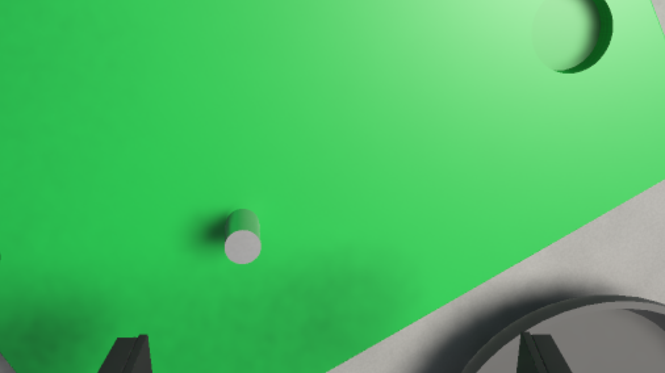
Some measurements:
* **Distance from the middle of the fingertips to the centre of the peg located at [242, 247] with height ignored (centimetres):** 2.3
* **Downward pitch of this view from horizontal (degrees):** 71
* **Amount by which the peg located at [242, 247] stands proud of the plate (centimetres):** 1.5
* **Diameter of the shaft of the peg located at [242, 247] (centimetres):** 0.8
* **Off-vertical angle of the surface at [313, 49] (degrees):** 90
